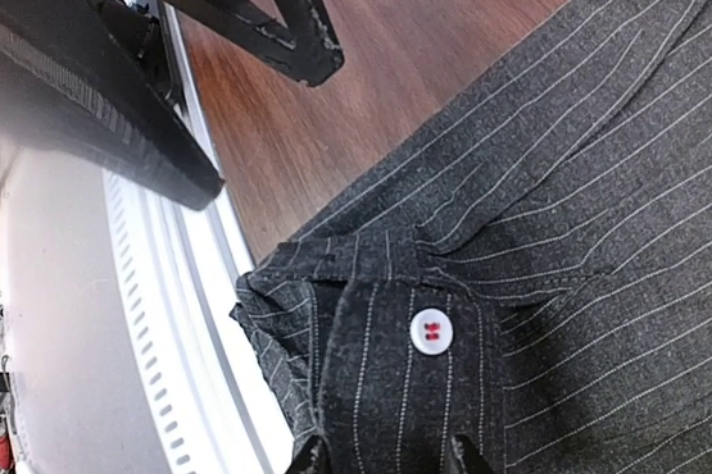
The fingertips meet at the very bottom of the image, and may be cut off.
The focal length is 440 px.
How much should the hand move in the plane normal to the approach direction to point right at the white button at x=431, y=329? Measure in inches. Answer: Move the gripper 0.4 in to the right and 0.9 in up.
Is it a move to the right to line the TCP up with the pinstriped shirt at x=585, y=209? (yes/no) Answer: yes
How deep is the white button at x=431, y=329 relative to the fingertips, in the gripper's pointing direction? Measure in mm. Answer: Close to 22 mm.
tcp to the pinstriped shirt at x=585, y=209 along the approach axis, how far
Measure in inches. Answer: 2.5 in.
